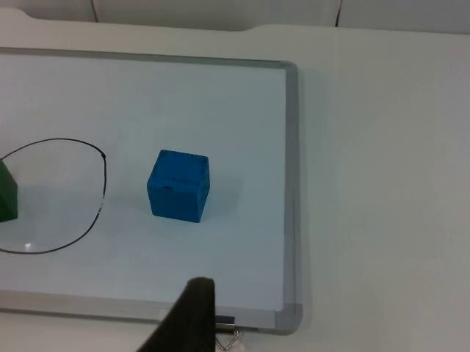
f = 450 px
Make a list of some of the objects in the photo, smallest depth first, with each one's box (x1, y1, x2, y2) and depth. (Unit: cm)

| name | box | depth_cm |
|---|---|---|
| blue cube | [147, 150, 210, 223] | 42.6 |
| whiteboard | [0, 52, 291, 315] | 57.6 |

